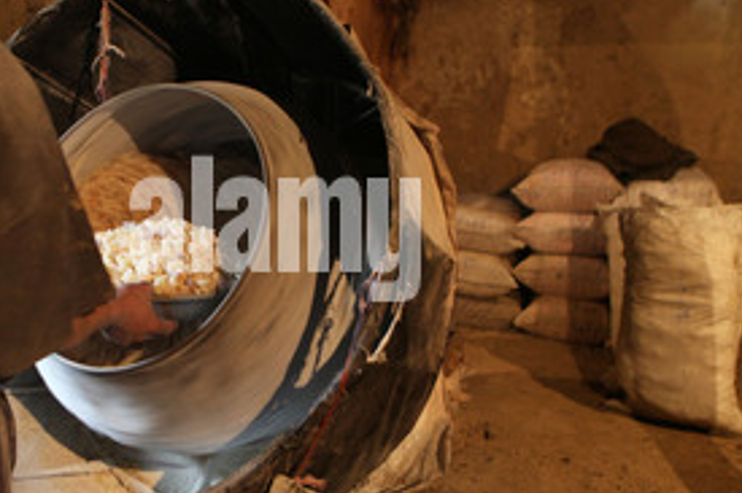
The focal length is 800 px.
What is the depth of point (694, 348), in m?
2.568
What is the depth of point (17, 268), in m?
1.105
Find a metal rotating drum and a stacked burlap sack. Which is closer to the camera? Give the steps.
Metal rotating drum: at (252, 303), depth ≈ 156.2 cm
Stacked burlap sack: at (678, 300), depth ≈ 258.1 cm
Depths: 156.2 < 258.1
Closer: metal rotating drum
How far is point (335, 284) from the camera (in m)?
1.761
